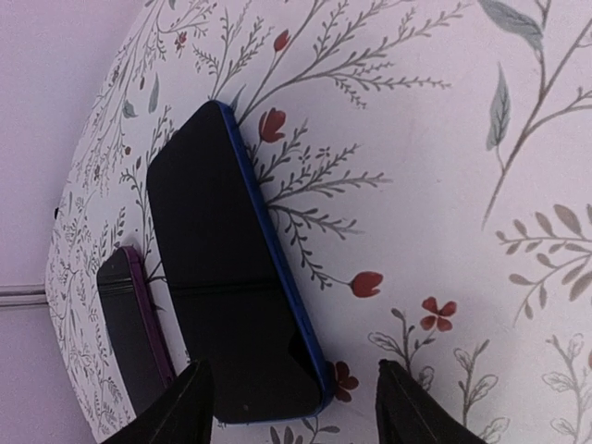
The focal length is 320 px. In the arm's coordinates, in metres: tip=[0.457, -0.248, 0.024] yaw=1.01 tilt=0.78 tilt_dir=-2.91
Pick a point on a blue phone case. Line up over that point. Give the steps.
Blue phone case: pixel (327, 384)
Going straight down, the gripper lands at: (313, 366)
Error right in the image ≈ 0.004 m
Error up in the image ≈ -0.008 m
Image right, in the arm's axes = (cos(yaw), sin(yaw)) = (cos(1.01), sin(1.01)) = (0.532, 0.847)
Image up, in the arm's axes = (-sin(yaw), cos(yaw)) = (-0.847, 0.532)
Move = error right × image right + error up × image up = 0.004 × (0.532, 0.847) + (-0.008) × (-0.847, 0.532) = (0.009, -0.001) m
Target = tip + move = (0.457, -0.248) + (0.009, -0.001) = (0.466, -0.249) m
Length of the move = √(0.009² + (-0.001)²) = 0.009 m
Lined up before the move (within 0.02 m)? 0.009 < 0.02, so yes
